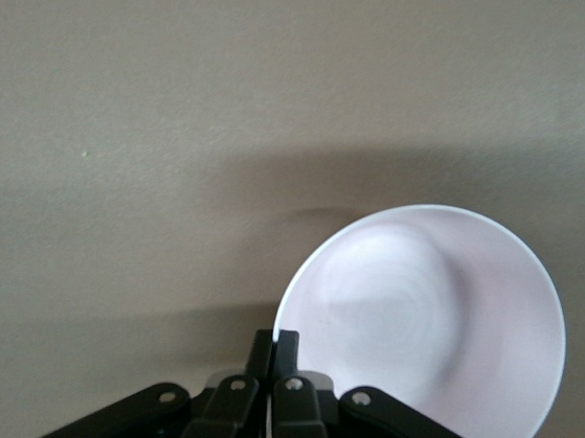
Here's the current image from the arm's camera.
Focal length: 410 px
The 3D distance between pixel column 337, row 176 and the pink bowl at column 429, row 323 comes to 8.3 cm.
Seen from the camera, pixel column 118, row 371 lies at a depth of 20.1 cm.
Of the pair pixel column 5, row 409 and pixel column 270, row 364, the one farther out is pixel column 5, row 409.
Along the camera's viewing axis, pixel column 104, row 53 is 18.5 cm out.
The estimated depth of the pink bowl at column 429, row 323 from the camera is 19.1 cm.
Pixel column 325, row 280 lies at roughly 18.6 cm from the camera.
